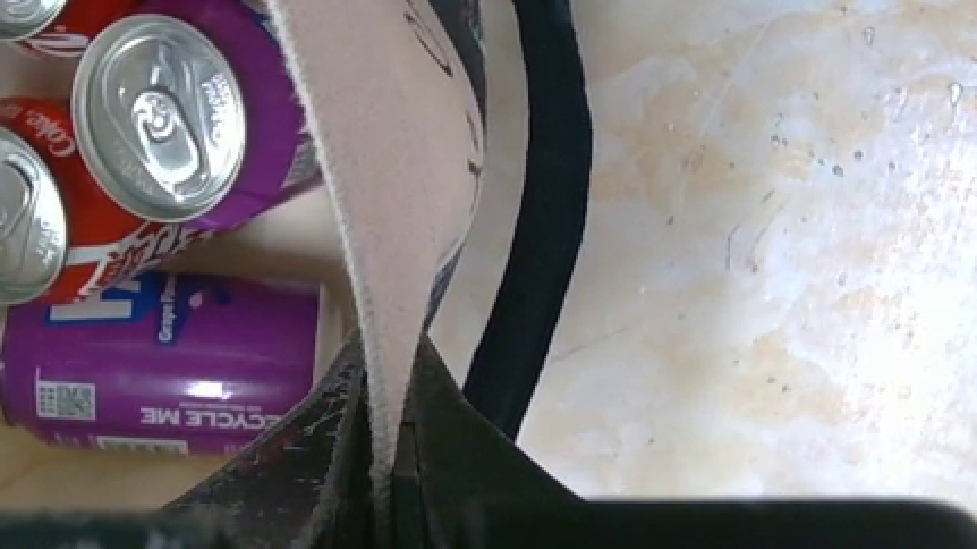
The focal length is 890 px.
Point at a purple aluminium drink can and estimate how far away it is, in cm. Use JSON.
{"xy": [173, 361], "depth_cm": 29.2}
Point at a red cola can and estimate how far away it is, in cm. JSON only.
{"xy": [21, 223], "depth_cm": 25.2}
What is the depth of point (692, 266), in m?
0.30
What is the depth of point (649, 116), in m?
0.30
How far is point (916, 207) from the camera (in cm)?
27.2
